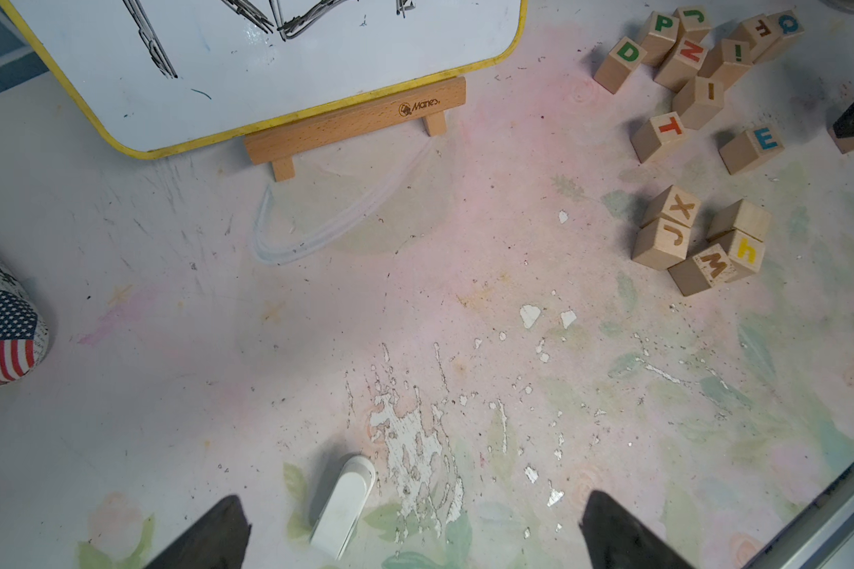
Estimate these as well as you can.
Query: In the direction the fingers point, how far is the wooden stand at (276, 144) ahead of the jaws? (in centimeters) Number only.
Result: 24.0
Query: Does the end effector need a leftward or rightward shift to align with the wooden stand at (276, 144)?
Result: left
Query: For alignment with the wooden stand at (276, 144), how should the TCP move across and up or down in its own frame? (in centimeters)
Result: left by 11.1, up by 6.8
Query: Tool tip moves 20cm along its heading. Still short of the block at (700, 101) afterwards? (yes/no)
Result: Yes.
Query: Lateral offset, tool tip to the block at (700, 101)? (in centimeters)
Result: right by 27.4
